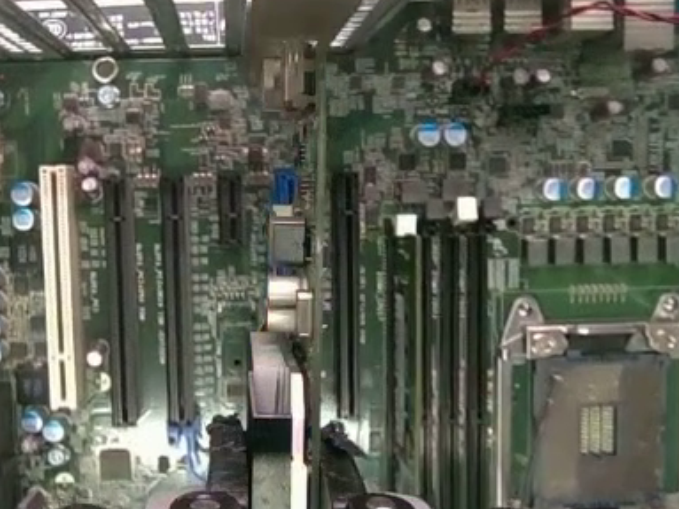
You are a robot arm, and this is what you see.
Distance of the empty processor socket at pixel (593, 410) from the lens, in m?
0.279
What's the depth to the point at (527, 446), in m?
0.276
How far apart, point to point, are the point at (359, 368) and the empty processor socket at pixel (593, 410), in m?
0.091
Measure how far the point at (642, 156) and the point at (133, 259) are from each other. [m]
0.191
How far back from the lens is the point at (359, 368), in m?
0.262
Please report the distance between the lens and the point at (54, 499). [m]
0.251
